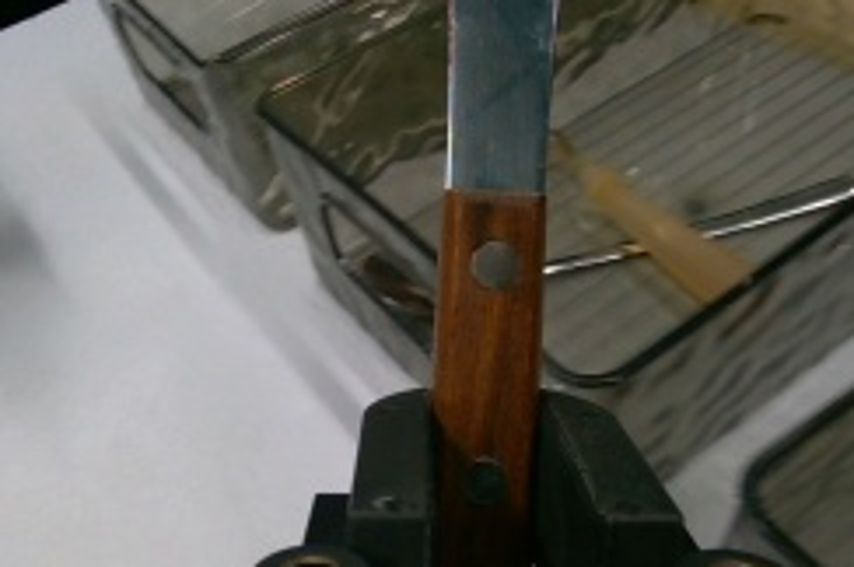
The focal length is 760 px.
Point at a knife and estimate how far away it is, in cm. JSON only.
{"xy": [481, 229], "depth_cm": 8.9}
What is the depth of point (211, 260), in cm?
31.3
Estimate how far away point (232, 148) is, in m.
0.289
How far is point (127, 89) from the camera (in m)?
0.408
